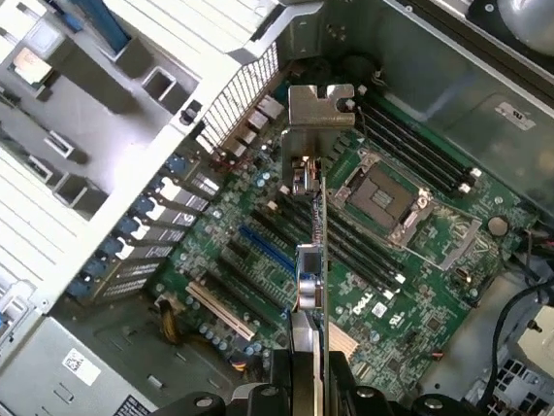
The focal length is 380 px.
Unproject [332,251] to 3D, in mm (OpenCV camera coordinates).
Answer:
(58, 45, 401)

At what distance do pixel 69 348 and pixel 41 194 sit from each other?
0.864 feet

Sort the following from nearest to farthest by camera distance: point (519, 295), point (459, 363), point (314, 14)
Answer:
point (314, 14)
point (519, 295)
point (459, 363)

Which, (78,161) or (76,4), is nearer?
(76,4)

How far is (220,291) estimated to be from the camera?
0.406 meters

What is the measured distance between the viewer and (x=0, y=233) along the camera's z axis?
17.84 inches

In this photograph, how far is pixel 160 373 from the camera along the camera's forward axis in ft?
0.976

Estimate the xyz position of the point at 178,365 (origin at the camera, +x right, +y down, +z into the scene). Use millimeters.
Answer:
(-86, 137, 327)

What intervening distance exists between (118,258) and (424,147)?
0.322m

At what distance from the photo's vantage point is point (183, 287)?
16.15 inches

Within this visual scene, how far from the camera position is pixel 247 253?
15.95 inches

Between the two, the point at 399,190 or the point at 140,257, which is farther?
the point at 399,190

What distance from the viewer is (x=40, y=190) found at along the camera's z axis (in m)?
0.455

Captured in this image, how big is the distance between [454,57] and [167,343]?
0.337 metres

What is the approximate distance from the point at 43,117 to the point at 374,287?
0.432m

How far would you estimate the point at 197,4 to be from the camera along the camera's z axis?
18.74 inches

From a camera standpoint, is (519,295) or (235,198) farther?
(235,198)

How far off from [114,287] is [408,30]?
0.316 metres

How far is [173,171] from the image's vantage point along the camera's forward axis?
310mm

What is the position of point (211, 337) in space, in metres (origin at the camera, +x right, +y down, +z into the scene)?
(-0.069, 0.136, 0.397)

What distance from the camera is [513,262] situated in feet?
1.292

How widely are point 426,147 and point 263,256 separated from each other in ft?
0.690

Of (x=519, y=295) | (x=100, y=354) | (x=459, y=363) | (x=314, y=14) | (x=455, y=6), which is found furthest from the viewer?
(x=455, y=6)
